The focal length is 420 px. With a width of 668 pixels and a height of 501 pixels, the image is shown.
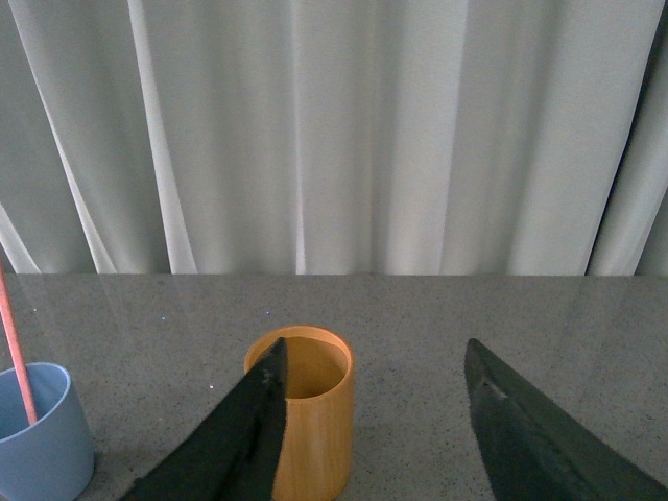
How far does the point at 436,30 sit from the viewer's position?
480mm

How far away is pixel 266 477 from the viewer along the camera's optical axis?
0.081 meters

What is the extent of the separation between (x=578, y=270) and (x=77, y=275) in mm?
799

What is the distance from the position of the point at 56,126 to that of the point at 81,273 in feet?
0.811

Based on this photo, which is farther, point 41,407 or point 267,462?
point 41,407

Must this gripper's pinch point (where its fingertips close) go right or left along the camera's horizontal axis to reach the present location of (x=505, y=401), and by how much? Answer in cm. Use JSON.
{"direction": "right", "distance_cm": 2.5}

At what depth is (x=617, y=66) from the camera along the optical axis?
0.499 meters

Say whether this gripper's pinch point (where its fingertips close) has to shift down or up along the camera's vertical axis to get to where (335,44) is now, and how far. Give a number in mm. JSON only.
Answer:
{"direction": "up", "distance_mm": 273}

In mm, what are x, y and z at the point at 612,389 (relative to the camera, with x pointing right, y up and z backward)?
(303, -146, -448)

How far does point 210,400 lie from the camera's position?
1.448 ft

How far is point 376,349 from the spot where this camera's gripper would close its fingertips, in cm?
41.9

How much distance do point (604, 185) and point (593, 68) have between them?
16.5cm

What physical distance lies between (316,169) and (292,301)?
0.618 ft

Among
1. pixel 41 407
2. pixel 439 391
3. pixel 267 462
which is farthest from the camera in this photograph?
pixel 439 391

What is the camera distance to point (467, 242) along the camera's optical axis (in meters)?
0.630

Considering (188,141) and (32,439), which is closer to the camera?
(32,439)

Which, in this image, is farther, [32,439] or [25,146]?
[25,146]

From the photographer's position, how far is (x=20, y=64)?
20.66 inches

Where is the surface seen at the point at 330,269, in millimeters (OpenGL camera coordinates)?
(-6, -22, -660)

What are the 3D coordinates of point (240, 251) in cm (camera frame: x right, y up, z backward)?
(-14.9, 0.8, -66.3)

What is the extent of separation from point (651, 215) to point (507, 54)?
320 mm

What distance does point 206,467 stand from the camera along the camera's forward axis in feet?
0.201

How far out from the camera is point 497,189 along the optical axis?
1.973 ft

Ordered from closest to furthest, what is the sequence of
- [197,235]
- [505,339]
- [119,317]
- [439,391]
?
1. [439,391]
2. [505,339]
3. [119,317]
4. [197,235]

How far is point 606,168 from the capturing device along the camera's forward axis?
56.9 cm

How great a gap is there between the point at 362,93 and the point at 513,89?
7.60 inches

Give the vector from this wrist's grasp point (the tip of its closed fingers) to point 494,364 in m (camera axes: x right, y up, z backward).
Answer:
(0.026, 0.000, 0.014)
